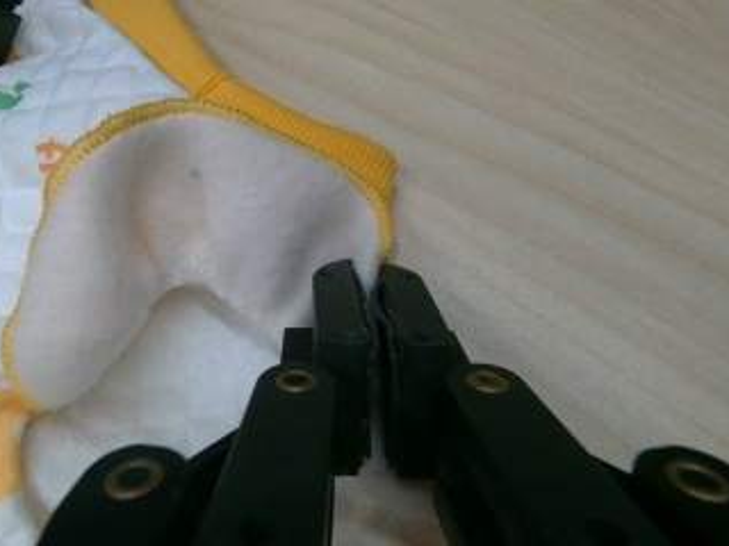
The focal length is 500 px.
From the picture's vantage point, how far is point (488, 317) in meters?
0.119

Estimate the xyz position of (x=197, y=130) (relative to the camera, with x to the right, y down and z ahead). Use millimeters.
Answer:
(-31, -26, 89)

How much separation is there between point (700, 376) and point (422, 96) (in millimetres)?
96

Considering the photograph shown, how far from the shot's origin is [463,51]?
0.147 metres

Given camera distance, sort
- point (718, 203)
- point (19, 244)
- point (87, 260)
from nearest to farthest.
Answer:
point (87, 260)
point (19, 244)
point (718, 203)

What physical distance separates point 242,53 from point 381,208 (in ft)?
0.273

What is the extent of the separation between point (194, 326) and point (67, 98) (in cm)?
5.8

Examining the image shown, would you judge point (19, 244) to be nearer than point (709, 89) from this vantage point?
Yes

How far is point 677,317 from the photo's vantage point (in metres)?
0.119

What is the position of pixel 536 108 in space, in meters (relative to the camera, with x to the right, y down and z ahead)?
(0.047, -0.045, 0.140)

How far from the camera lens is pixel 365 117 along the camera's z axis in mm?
140

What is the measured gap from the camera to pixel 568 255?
0.124 m

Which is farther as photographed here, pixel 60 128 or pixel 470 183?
pixel 470 183

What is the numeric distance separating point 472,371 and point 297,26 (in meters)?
0.126

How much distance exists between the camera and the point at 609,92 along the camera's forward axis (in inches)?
5.56

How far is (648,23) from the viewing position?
5.87 inches

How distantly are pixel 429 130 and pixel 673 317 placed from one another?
0.074 metres

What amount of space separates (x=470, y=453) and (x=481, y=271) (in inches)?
2.59

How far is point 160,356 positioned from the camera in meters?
0.102

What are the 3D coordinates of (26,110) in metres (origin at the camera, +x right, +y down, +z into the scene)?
(-0.072, -0.035, 0.099)

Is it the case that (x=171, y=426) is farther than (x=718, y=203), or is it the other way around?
(x=718, y=203)

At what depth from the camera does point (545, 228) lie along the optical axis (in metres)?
0.127

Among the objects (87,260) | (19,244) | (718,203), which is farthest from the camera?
(718,203)
